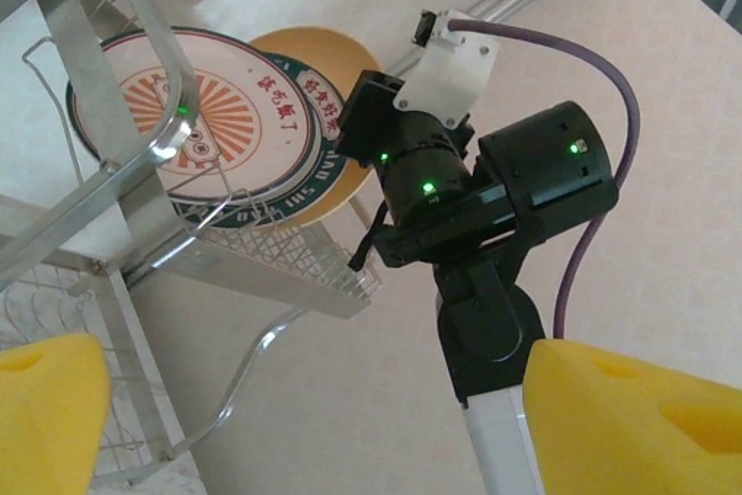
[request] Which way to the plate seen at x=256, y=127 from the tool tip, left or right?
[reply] left
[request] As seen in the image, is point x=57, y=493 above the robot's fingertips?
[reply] no
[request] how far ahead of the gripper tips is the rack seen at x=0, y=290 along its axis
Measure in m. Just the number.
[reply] 0.190
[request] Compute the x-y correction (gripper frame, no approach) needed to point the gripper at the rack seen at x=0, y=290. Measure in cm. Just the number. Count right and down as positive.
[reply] -18.8, 14.4
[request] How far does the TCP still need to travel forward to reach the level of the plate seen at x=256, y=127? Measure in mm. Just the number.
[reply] 341
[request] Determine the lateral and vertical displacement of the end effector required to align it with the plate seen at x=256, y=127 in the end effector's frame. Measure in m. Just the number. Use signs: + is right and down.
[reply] -0.049, 0.104
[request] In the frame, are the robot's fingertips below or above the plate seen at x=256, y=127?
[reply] below
